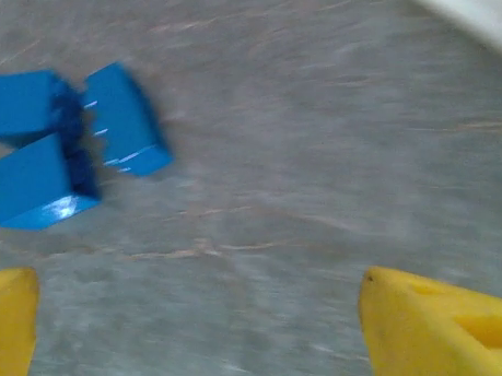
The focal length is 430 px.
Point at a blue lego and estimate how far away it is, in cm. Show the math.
Pixel: (124, 120)
Opposite edges: (102, 70), (144, 175)
Size in the image = sqrt((144 - 102)^2 + (175 - 70)^2) = 113 px
Physical size ≈ 5.5 cm
Distance from the camera = focal length * physical size / size in the image = 430 * 5.5 / 113 = 20.9 cm
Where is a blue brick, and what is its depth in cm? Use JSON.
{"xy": [26, 106], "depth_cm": 20.9}
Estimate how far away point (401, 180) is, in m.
0.188
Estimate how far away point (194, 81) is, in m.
0.227
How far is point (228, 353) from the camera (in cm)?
18.5
